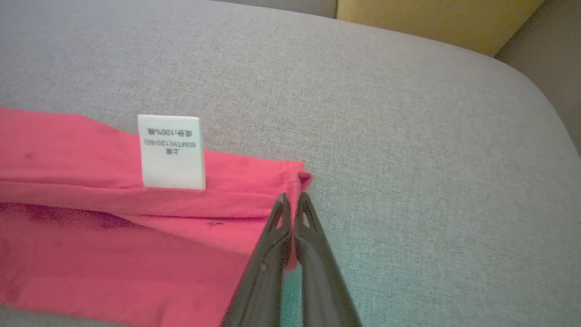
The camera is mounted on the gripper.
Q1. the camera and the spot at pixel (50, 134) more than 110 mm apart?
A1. yep

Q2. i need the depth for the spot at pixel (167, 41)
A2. 228 mm

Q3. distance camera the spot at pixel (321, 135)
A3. 187 mm

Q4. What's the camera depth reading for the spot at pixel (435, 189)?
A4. 175 mm

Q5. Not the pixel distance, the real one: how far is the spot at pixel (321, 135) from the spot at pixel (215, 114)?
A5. 90 mm

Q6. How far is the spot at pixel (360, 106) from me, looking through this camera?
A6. 206 mm

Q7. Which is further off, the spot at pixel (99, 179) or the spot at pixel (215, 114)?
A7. the spot at pixel (215, 114)

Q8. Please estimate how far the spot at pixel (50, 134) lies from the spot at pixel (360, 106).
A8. 246 mm

